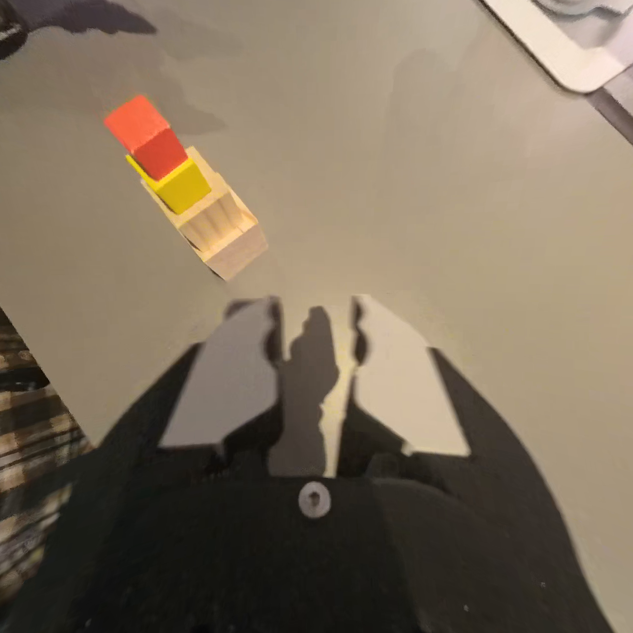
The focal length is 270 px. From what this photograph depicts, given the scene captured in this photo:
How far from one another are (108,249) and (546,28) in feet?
1.640

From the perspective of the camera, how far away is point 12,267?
0.788ft

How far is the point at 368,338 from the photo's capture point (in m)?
0.096

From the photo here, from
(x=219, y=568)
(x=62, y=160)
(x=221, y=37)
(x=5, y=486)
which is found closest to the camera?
(x=219, y=568)

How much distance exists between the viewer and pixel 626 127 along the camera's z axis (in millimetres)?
272

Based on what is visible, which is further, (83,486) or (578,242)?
(578,242)

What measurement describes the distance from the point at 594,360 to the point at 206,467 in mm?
332

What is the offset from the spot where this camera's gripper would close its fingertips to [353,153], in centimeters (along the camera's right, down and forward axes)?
(3.6, -15.3, 12.0)

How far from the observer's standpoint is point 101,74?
0.875ft

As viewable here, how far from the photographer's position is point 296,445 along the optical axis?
0.746 feet

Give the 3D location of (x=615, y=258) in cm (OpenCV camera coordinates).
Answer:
(28.6, -5.5, 25.4)

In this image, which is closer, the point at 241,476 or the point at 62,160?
the point at 241,476

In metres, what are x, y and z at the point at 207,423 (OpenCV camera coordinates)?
(-0.027, 0.027, 0.066)

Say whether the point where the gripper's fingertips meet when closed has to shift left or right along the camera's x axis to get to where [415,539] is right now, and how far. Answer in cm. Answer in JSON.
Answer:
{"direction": "right", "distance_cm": 1.7}

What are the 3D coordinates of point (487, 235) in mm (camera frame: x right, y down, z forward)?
(164, -78, 255)

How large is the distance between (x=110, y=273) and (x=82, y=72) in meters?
0.212

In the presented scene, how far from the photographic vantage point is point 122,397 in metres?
0.229

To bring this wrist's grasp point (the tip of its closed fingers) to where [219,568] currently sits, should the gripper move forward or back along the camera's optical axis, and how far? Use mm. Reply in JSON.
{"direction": "back", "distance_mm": 102}

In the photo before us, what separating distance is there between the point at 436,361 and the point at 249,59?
35.3 cm

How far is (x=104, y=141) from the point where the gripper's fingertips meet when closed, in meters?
0.285

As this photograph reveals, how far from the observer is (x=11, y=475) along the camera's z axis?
23.1cm

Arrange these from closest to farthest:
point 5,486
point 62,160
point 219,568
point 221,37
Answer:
1. point 219,568
2. point 5,486
3. point 62,160
4. point 221,37

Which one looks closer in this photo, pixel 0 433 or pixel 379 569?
pixel 379 569

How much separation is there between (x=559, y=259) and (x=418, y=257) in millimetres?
135

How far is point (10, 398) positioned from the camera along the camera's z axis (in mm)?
246

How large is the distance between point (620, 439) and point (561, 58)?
1.245 feet

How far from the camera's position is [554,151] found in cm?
26.8
